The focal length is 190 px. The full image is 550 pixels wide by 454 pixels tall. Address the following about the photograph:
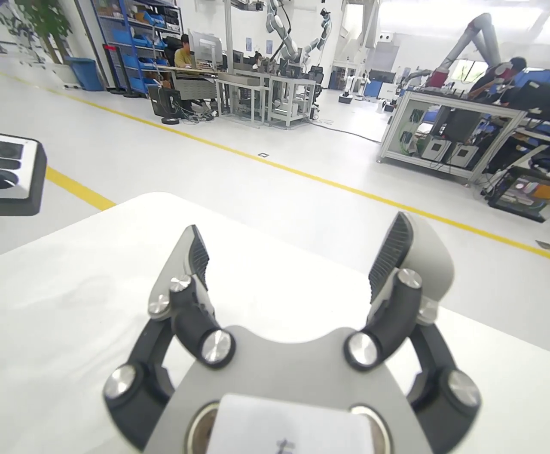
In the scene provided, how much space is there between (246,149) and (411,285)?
2.76 m

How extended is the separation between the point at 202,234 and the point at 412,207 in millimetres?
2111

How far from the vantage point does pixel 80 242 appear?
1.143ft

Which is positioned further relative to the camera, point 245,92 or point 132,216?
point 245,92

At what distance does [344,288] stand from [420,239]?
0.30 meters

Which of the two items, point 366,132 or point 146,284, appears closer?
point 146,284

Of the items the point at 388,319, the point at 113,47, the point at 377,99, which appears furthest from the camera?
the point at 377,99

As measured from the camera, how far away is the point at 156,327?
7.4 cm

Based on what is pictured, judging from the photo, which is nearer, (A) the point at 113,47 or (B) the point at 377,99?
(A) the point at 113,47

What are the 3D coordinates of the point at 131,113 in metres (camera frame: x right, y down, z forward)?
(-2.598, -1.609, 3.119)

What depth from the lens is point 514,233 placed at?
1792 millimetres

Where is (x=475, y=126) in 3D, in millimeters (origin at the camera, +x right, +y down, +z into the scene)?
(2298, -1066, 2387)

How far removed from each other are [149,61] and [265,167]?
361.7 centimetres

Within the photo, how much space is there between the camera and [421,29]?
14.908 ft

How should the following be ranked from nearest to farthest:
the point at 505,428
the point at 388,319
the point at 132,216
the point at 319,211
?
the point at 388,319, the point at 505,428, the point at 132,216, the point at 319,211

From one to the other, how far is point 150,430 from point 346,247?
1.43 metres

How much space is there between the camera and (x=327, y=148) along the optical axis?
3.06 meters

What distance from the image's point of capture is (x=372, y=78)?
5.38 meters

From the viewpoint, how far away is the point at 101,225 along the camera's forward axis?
1.269 ft

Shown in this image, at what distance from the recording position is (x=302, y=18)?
443.7cm

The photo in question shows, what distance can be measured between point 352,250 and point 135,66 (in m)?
5.03

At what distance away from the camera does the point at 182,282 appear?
0.08m

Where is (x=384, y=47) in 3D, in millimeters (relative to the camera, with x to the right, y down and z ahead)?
(2431, -4293, 5012)
